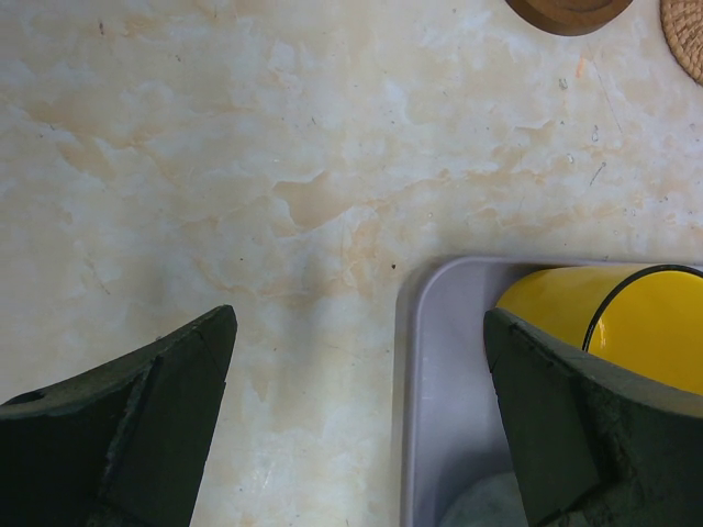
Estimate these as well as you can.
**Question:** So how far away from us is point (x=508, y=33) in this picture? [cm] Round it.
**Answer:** 26

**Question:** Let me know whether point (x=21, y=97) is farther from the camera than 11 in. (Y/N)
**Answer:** N.

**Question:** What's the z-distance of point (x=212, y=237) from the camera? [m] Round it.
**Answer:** 0.22

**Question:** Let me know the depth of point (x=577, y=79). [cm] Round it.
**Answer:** 27

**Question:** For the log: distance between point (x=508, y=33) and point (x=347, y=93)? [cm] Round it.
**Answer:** 11

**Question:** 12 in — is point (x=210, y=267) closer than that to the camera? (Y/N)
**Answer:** Y.

